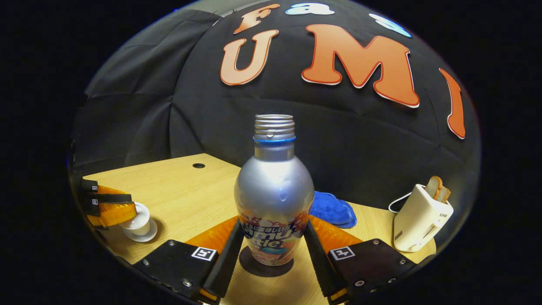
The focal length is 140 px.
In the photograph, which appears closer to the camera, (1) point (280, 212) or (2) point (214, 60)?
(1) point (280, 212)

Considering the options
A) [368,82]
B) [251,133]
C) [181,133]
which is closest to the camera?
[368,82]

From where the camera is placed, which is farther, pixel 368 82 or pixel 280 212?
pixel 368 82

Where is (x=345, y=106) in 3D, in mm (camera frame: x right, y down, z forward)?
(162, -115, 258)

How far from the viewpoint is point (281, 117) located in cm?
7.9

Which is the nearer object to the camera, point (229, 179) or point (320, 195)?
point (320, 195)

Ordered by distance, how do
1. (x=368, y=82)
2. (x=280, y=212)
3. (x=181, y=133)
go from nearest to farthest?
(x=280, y=212)
(x=368, y=82)
(x=181, y=133)

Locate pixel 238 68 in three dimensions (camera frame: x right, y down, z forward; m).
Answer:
(-0.107, -0.313, 0.369)

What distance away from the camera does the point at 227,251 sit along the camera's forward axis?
7.1 cm

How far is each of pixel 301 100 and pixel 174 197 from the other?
38.9 centimetres

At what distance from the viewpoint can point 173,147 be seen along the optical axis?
0.631 m

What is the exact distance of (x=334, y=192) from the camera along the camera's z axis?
32.9cm

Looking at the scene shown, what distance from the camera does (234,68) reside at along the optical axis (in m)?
0.376

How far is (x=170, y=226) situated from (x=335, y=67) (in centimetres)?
49.1

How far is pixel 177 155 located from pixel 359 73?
863mm

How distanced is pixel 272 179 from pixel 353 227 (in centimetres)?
27.7

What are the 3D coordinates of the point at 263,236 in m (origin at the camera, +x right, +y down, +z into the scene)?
(-0.006, 0.072, 0.087)

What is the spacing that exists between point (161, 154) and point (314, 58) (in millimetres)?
802

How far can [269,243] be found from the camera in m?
0.090

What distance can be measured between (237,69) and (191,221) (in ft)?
1.586

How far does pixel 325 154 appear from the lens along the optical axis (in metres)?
0.313

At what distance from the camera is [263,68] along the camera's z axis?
0.327 m

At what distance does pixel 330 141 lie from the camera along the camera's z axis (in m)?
0.298
